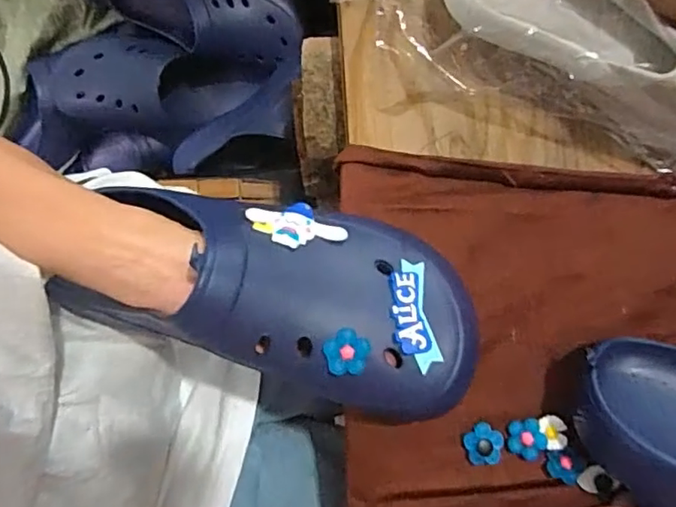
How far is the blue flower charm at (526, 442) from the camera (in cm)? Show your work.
Edges: (528, 418), (528, 461)
Actual span ≈ 2.8 cm
Span in the image = 461 − 418 = 43 px
Focal length ≈ 570 px
Depth = focal length × actual span ÷ span in the image = 570 × 2.8 ÷ 43 = 37.1 cm
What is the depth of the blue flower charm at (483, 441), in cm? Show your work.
Edges: (482, 421), (482, 465)
Actual span ≈ 2.8 cm
Span in the image = 465 − 421 = 44 px
Depth = focal length × actual span ÷ span in the image = 570 × 2.8 ÷ 44 = 36.3 cm
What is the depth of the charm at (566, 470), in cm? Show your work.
Edges: (546, 454), (581, 472)
Actual span ≈ 2.5 cm
Span in the image = √((581 − 546)² + (472 − 454)²) = 39 px
Depth = focal length × actual span ÷ span in the image = 570 × 2.5 ÷ 39 = 36.5 cm
